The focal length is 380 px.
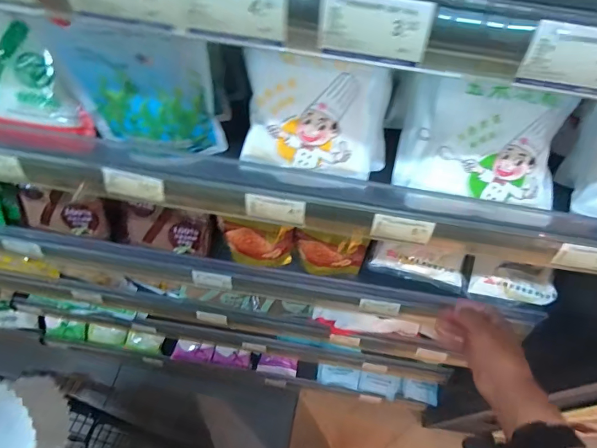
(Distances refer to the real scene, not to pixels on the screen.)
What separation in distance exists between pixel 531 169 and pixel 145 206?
0.521m

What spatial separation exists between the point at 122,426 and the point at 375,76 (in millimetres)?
1064

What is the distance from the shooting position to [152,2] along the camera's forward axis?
0.246 meters

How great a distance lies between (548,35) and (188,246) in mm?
543

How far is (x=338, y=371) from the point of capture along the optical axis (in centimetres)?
110.1

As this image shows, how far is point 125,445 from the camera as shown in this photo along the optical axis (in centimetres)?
100.2

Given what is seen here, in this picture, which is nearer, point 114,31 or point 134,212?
point 114,31

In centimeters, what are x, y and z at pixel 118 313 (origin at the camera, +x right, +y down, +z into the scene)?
(-46.2, 23.2, 103.7)

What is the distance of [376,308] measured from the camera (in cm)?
61.9

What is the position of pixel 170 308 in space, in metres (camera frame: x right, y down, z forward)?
(-0.281, 0.187, 0.875)

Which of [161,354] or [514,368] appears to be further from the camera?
[161,354]

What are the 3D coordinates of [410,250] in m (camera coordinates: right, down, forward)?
(0.187, 0.043, 0.618)

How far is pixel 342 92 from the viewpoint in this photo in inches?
13.63

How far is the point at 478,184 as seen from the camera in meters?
0.368

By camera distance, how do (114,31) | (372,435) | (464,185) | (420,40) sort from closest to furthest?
(420,40), (114,31), (464,185), (372,435)

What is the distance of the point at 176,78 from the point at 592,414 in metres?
0.786

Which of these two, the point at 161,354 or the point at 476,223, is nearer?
the point at 476,223

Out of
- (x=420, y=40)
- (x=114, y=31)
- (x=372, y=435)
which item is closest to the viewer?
(x=420, y=40)

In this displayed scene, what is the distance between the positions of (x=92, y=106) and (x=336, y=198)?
26.4cm

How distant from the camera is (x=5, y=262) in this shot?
0.883 metres

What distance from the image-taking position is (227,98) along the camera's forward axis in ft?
1.468

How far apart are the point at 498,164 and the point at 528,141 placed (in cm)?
3.4

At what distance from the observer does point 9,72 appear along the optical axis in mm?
397
